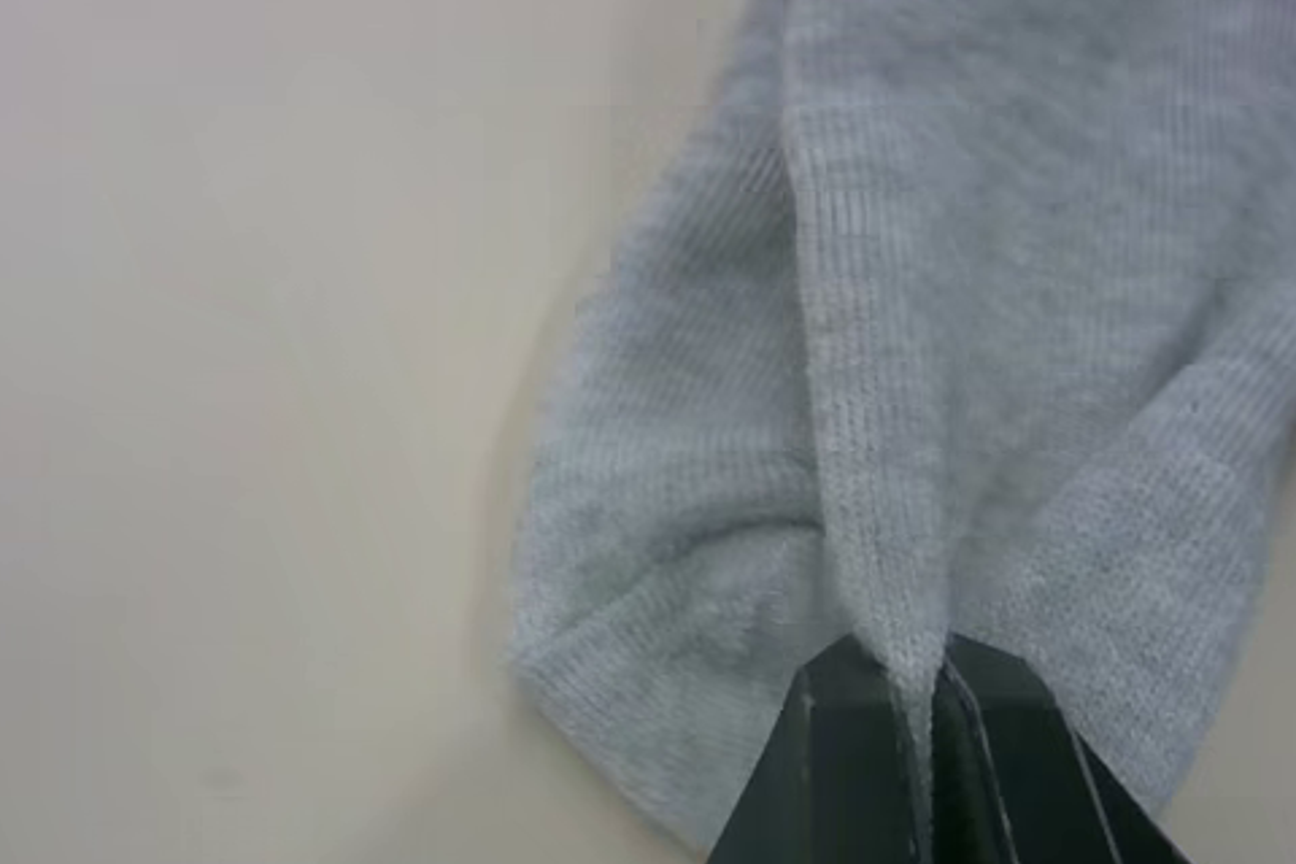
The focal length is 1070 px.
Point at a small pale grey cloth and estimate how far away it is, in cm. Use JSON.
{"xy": [954, 338], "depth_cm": 10.2}
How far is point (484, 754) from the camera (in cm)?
10.6
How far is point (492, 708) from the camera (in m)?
0.107
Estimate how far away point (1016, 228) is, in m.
0.108
